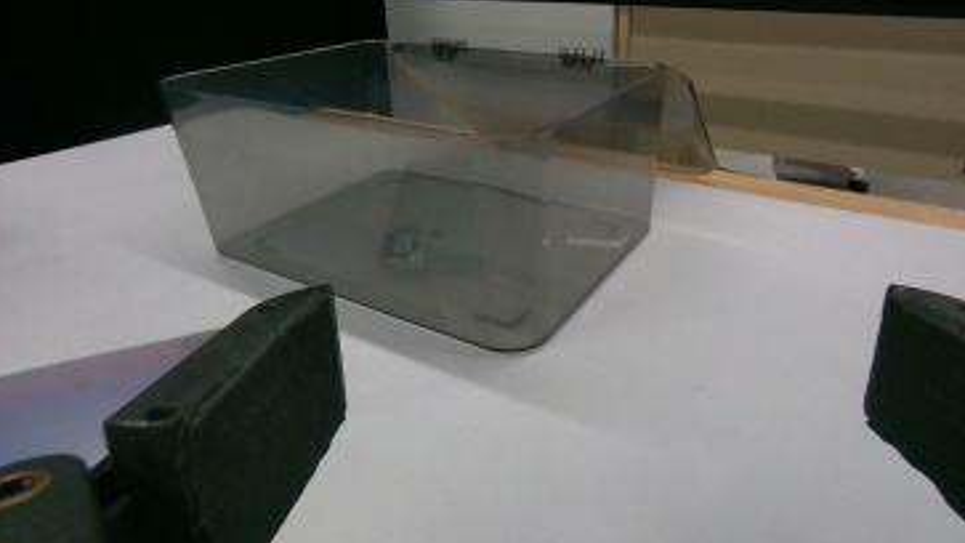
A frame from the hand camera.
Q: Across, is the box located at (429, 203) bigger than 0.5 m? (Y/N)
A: N
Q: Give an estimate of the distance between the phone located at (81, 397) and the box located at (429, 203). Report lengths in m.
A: approximately 0.161 m
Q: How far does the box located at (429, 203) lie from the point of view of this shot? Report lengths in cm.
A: approximately 23.3 cm
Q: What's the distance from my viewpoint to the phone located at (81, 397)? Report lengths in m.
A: approximately 0.231 m
